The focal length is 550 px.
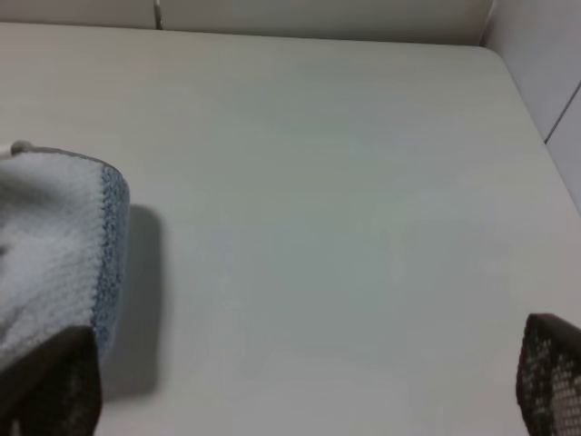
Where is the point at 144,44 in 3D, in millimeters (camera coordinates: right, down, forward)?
(-170, -200, 639)

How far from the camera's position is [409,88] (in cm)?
63.4

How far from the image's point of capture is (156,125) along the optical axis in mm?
550

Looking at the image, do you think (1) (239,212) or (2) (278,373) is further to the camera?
(1) (239,212)

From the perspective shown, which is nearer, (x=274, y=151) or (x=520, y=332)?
(x=520, y=332)

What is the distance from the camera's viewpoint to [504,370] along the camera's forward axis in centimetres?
41.0

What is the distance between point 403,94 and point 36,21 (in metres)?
0.448

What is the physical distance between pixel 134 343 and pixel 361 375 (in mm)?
163

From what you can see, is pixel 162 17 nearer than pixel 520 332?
No

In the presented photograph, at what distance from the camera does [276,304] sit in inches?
16.87

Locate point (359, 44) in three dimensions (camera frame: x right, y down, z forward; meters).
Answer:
(0.082, -0.216, 0.685)

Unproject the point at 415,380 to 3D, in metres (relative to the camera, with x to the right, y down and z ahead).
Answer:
(0.087, 0.115, 0.398)

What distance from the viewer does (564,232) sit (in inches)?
20.06

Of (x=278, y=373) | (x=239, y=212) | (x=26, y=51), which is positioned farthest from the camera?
(x=26, y=51)

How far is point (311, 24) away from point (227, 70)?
15.6 cm

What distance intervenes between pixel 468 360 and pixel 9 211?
1.168 feet

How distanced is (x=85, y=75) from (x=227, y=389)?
384mm

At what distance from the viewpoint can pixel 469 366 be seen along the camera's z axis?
0.409 m

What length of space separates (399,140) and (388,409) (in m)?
0.289

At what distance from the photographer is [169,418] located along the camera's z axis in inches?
14.36

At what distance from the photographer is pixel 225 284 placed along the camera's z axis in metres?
0.436

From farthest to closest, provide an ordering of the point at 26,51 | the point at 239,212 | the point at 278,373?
the point at 26,51, the point at 239,212, the point at 278,373

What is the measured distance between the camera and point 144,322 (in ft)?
1.337
